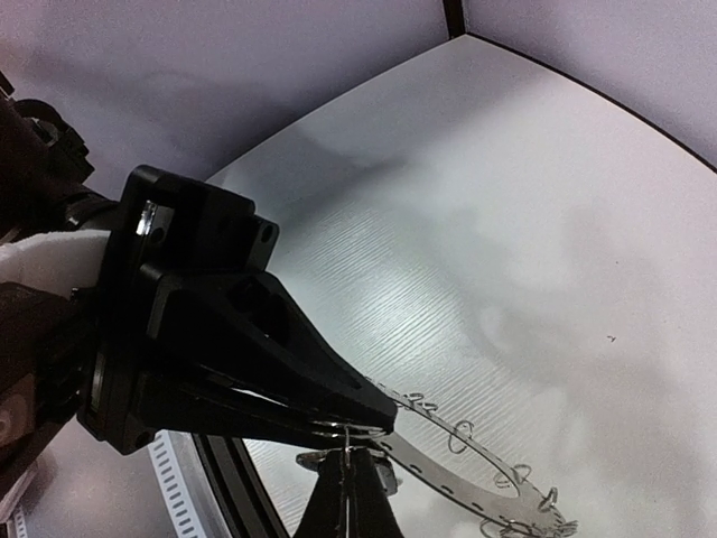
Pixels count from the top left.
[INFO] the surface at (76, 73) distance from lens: 445 millimeters
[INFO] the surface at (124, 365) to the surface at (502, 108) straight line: 600 millimeters
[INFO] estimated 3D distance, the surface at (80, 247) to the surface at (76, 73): 578 millimeters
